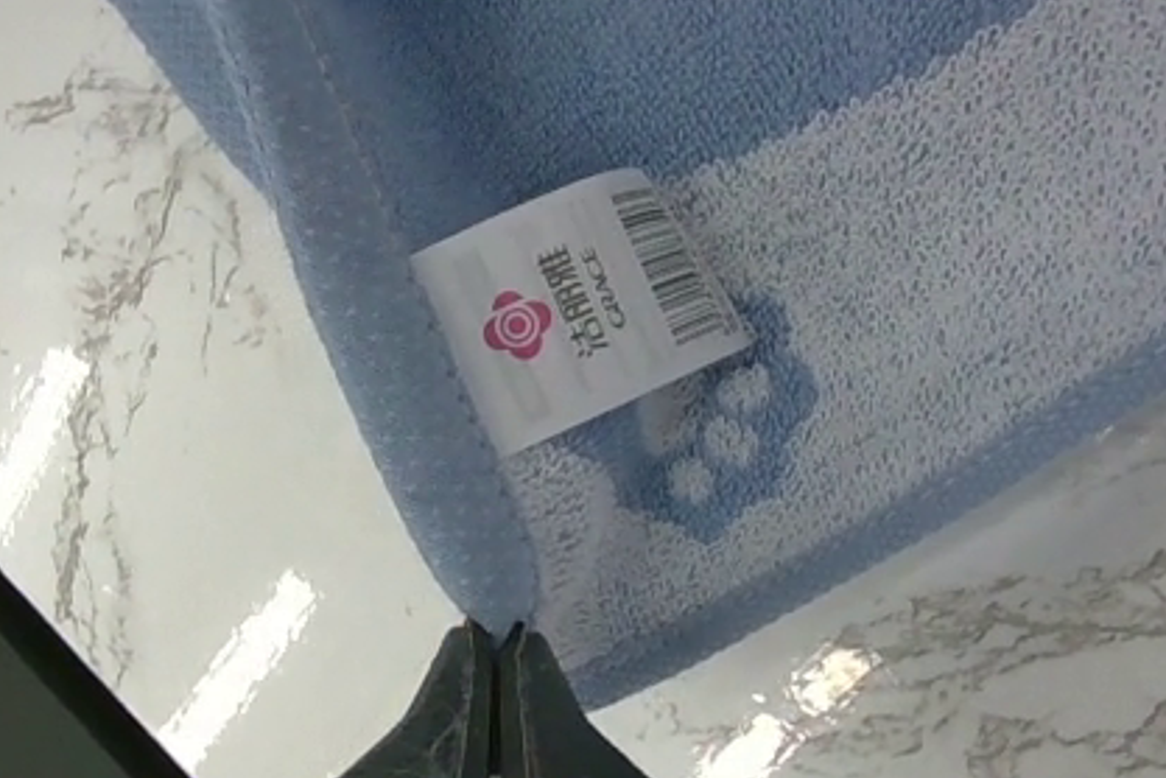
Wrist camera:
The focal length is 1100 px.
Tell me if the small white label would slide into a 2 cm opening without touching the sides. Return a boolean. -> False
What is the depth value of the light blue towel? In centimeters, please. -> 14.6 cm.
distance the light blue towel at pixel column 1016, row 116 and the small white label at pixel column 577, row 303
In centimeters, please. -> 6.4 cm.
